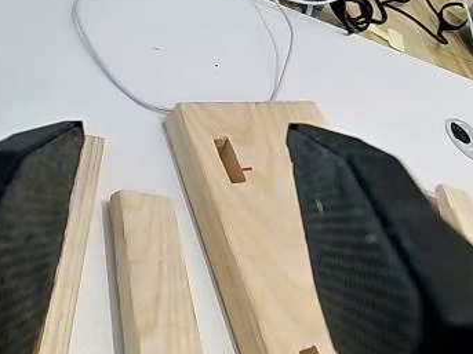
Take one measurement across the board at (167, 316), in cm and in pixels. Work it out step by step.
Physical size ≈ 3.6 cm
Opposite edges: (122, 324), (194, 312)
Apparent size = √((194 − 122)² + (324 − 312)²) = 73 px
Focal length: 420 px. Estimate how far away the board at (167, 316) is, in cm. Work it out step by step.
Distance = focal length × physical size / apparent size = 420 × 3.6 / 73 = 20.7 cm
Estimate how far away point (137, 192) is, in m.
0.245
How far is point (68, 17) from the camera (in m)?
0.338
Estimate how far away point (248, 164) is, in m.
0.287
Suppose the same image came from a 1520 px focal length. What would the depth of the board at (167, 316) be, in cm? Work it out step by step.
Distance = focal length × physical size / apparent size = 1520 × 3.6 / 73 = 75.0 cm
